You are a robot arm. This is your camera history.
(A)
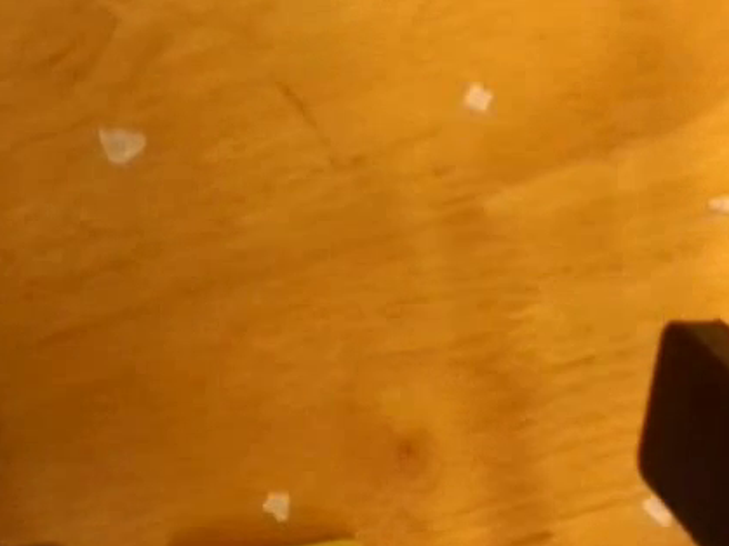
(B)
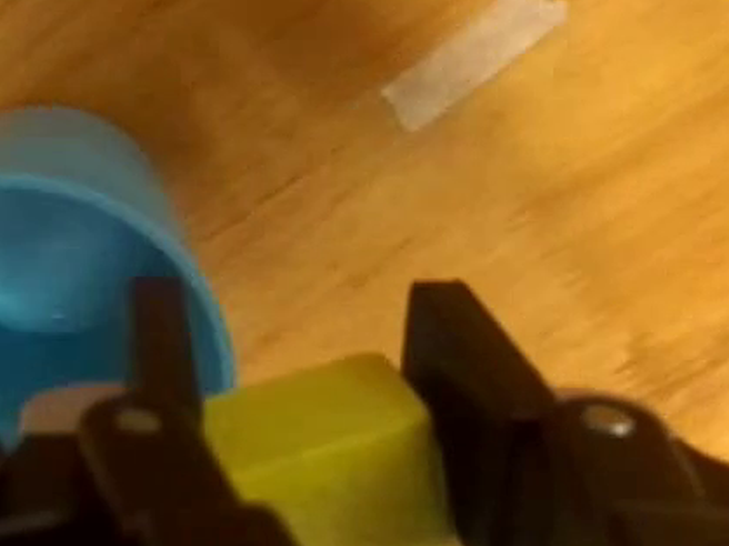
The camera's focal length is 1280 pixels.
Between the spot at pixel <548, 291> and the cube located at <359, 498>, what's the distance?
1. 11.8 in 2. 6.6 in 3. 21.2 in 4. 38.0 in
2.
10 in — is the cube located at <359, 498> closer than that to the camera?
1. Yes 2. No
1.
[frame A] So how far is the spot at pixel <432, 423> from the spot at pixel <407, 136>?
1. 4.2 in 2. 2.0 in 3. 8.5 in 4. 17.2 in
2.
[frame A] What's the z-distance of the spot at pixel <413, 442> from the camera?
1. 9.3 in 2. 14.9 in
1.
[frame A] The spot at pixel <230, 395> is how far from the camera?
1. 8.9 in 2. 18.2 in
1.
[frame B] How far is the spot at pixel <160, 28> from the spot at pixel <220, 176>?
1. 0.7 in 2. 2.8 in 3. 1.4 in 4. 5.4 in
3.
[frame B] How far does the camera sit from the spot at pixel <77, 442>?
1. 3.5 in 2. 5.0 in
2.
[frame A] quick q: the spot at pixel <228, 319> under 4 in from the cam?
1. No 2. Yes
1.
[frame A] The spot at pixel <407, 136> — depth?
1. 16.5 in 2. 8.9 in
2.
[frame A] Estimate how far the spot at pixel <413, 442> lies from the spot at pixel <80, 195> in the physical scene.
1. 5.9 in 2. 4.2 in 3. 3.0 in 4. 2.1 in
3.
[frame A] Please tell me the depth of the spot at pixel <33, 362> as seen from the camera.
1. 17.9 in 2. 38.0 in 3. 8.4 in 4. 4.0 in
3.
